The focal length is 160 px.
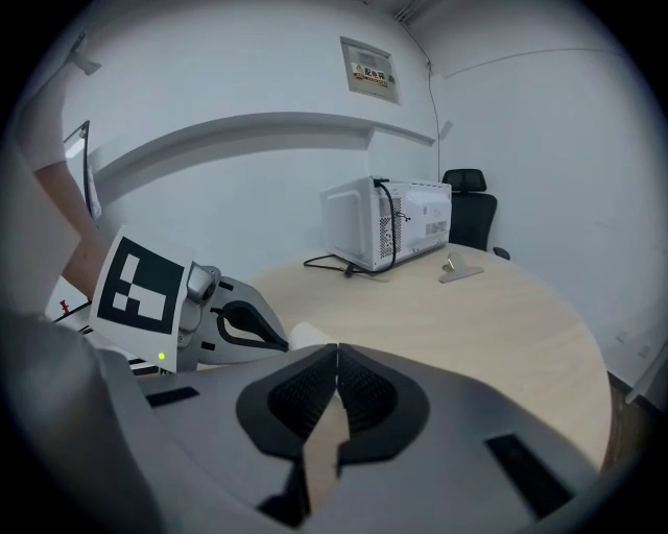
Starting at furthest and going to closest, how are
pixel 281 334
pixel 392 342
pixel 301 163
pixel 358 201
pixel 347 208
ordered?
pixel 301 163, pixel 347 208, pixel 358 201, pixel 392 342, pixel 281 334

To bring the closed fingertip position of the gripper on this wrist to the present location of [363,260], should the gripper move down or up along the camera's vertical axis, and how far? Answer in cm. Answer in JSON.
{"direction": "up", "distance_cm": 7.1}

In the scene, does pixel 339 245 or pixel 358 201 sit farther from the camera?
pixel 339 245

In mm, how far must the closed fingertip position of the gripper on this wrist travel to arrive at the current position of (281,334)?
99

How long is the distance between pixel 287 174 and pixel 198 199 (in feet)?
1.70

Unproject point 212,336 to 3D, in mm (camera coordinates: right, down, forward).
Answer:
(-115, 64, 117)

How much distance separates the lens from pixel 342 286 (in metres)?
0.40

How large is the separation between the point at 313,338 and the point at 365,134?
1.28 meters

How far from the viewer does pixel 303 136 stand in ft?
2.57

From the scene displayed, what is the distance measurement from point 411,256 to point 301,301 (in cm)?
36.8

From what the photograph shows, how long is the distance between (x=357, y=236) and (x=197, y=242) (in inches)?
34.56

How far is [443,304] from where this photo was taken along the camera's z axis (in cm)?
28.5

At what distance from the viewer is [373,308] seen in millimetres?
309

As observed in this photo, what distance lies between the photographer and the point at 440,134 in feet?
3.19

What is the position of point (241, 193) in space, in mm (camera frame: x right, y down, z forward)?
(-522, -403, 747)

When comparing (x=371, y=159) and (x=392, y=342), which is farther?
(x=371, y=159)

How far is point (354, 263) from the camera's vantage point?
49.9 centimetres

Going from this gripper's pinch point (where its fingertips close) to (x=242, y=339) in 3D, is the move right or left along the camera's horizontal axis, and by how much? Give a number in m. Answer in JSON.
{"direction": "left", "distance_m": 0.092}

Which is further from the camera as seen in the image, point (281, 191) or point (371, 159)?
point (371, 159)

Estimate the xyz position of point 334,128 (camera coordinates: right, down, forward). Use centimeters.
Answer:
(-1.4, -90.2, 83.8)

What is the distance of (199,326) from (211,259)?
890 mm

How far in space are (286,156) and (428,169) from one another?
1.17 metres

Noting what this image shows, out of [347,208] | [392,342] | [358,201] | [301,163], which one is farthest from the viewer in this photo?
[301,163]

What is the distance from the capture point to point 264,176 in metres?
0.77

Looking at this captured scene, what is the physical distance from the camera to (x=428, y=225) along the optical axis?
43.2 centimetres

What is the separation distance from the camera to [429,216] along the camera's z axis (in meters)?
0.42

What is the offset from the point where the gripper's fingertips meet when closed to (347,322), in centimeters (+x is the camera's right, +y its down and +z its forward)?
(2.6, 4.9, 17.2)
